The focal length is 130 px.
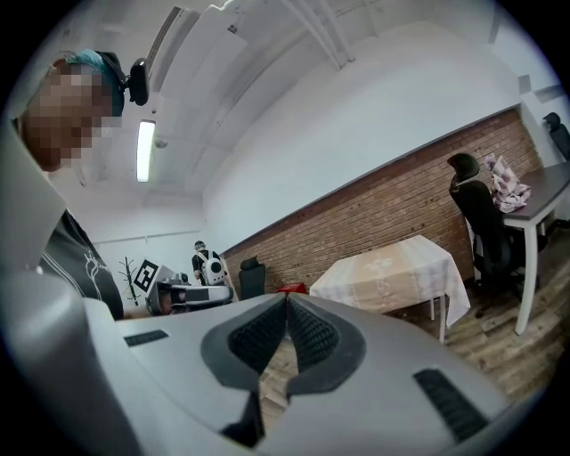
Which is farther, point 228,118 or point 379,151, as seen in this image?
point 228,118

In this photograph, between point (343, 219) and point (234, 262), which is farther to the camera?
point (234, 262)

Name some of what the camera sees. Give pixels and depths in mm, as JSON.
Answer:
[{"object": "tablecloth", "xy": [392, 272], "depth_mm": 564}]

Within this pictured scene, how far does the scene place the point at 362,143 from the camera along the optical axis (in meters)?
1.077

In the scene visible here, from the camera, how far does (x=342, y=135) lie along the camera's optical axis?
117.5 centimetres

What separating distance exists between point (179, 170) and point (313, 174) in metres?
2.769

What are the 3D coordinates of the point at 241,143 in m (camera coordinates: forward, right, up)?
(2.109, -0.820, 1.490)

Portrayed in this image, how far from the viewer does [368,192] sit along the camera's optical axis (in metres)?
1.234

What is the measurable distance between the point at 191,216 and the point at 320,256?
10.615ft

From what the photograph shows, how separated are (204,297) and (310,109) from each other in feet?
6.432

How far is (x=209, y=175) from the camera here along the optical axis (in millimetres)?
2741

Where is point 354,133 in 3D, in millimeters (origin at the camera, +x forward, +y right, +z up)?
(1104, 656, 940)

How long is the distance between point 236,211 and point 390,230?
2286mm

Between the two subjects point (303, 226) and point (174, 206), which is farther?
point (174, 206)

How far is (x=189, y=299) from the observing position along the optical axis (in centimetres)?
18.4

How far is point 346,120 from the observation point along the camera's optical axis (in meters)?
1.124

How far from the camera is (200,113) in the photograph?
4.699 feet

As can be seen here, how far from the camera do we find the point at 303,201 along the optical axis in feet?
5.039
